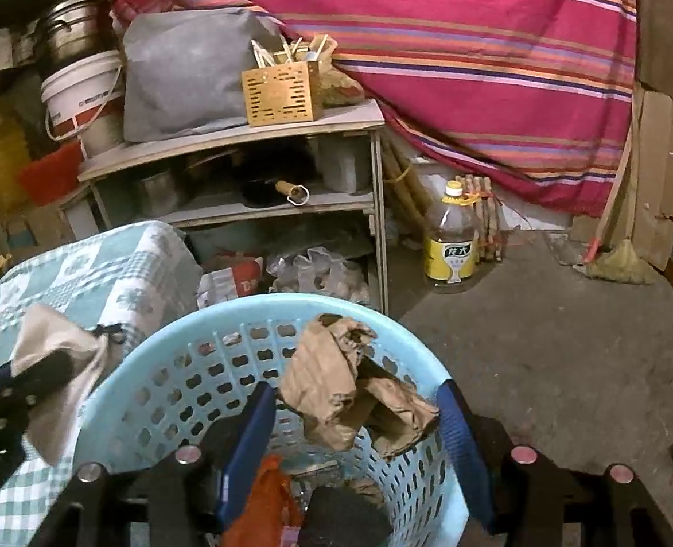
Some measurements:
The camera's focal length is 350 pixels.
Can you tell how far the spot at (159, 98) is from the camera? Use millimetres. 736 mm
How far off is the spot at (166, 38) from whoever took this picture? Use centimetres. 64.7 cm
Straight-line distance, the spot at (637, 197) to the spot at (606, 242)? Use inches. 9.4 in
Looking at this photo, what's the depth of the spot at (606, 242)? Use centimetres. 108.2 cm
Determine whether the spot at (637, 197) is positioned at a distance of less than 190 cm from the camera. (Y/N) Y
